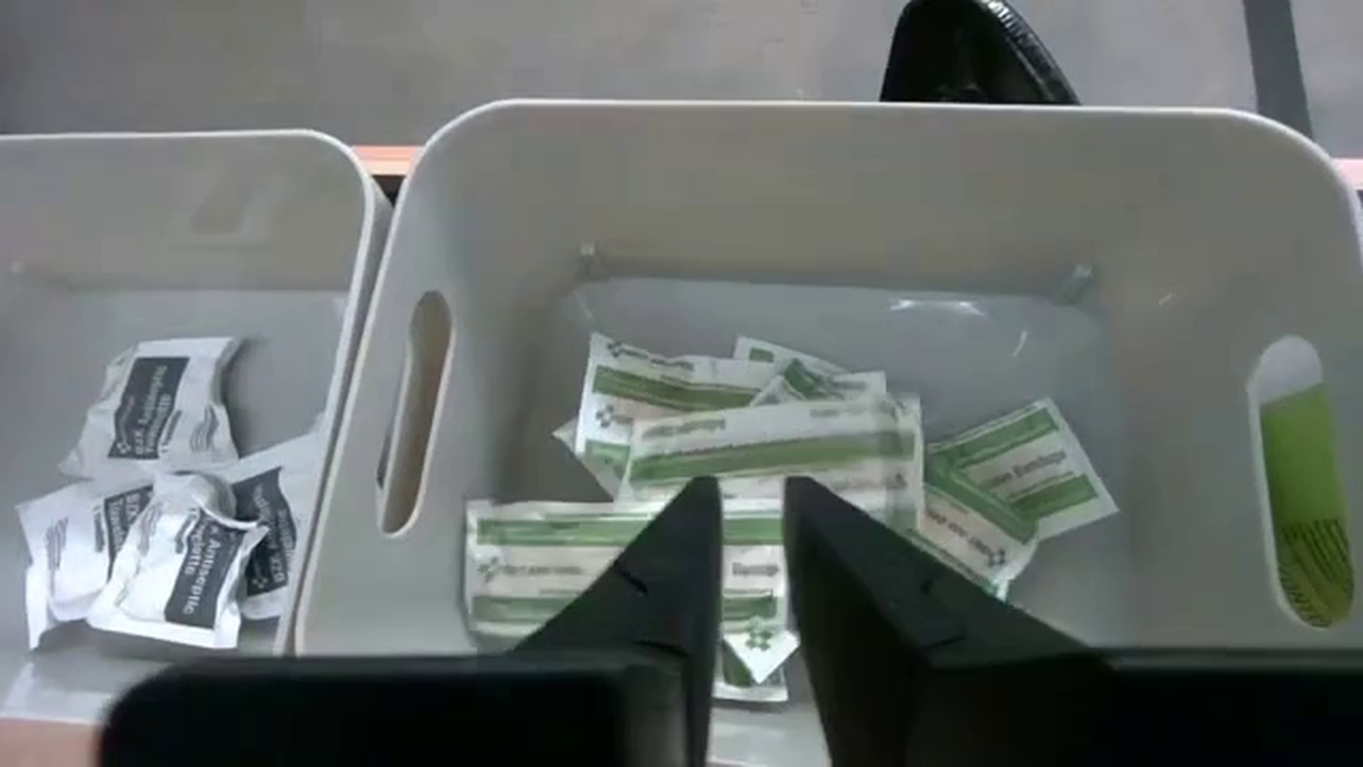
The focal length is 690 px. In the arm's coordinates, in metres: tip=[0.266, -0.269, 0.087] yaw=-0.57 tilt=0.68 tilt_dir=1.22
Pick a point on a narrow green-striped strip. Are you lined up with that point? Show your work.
Narrow green-striped strip: at (789, 457)
Where the gripper would land if lowered straight down: (787, 542)
Offset right in the image: about 0.002 m
Offset up in the image: about 0.021 m
Image right, in the arm's axes = (cos(yaw), sin(yaw)) = (cos(-0.57), sin(-0.57)) = (0.842, -0.540)
Image up, in the arm's axes = (-sin(yaw), cos(yaw)) = (0.540, 0.842)
Move = offset right * image right + offset up * image up = 0.002 * (0.842, -0.540) + 0.021 * (0.540, 0.842) = (0.013, 0.017) m
Goal = tip + move = (0.266, -0.269) + (0.013, 0.017) = (0.279, -0.252) m
Distance to move = sqrt(0.013^2 + 0.017^2) = 0.021 m
Lined up (within 0.02 m)? 0.021 >= 0.02, so no
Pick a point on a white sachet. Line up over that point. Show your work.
White sachet: at (158, 429)
Where the gripper would land if lowered straight down: (787, 542)
Offset right in the image: about -0.208 m
Offset up in the image: about 0.038 m
Image right, in the arm's axes = (cos(yaw), sin(yaw)) = (cos(-0.57), sin(-0.57)) = (0.842, -0.540)
Image up, in the arm's axes = (-sin(yaw), cos(yaw)) = (0.540, 0.842)
Move = offset right * image right + offset up * image up = -0.208 * (0.842, -0.540) + 0.038 * (0.540, 0.842) = (-0.155, 0.144) m
Goal = tip + move = (0.266, -0.269) + (-0.155, 0.144) = (0.111, -0.125) m
Distance to move = sqrt((-0.155)^2 + 0.144^2) = 0.212 m
Already lined up (within 0.02 m)? 0.212 >= 0.02, so no
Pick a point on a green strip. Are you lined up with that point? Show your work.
Green strip: at (982, 448)
Where the gripper would land if lowered straight down: (787, 542)
Offset right in the image: about 0.055 m
Offset up in the image: about 0.025 m
Image right, in the arm's axes = (cos(yaw), sin(yaw)) = (cos(-0.57), sin(-0.57)) = (0.842, -0.540)
Image up, in the arm's axes = (-sin(yaw), cos(yaw)) = (0.540, 0.842)
Move = offset right * image right + offset up * image up = 0.055 * (0.842, -0.540) + 0.025 * (0.540, 0.842) = (0.060, -0.009) m
Goal = tip + move = (0.266, -0.269) + (0.060, -0.009) = (0.326, -0.278) m
Distance to move = sqrt(0.060^2 + (-0.009)^2) = 0.061 m
Lined up (within 0.02 m)? 0.061 >= 0.02, so no
